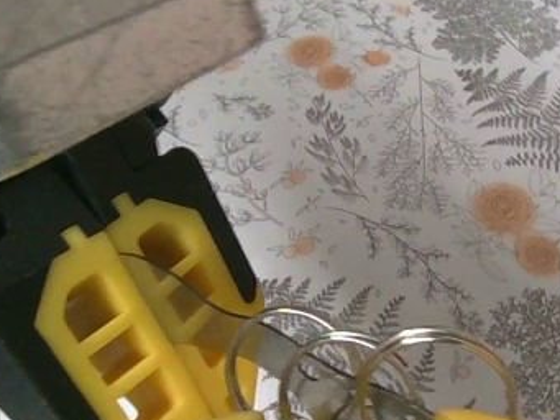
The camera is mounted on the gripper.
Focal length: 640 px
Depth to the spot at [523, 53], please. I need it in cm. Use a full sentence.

In camera coordinates, the spot at [523, 53] has a depth of 48.8 cm.

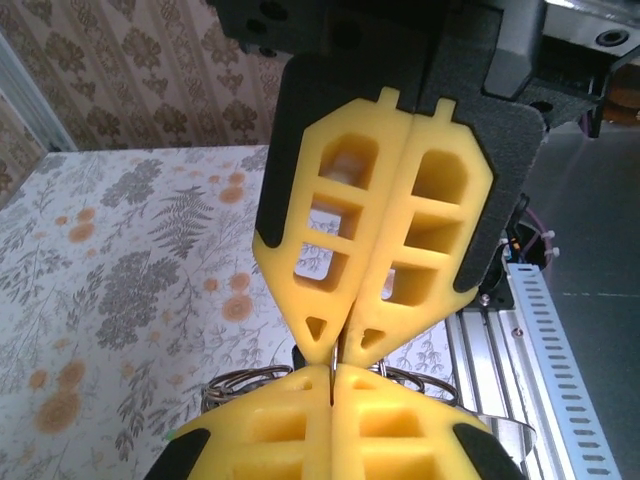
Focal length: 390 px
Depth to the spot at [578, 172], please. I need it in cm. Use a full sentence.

In camera coordinates, the spot at [578, 172] has a depth of 61.4 cm.

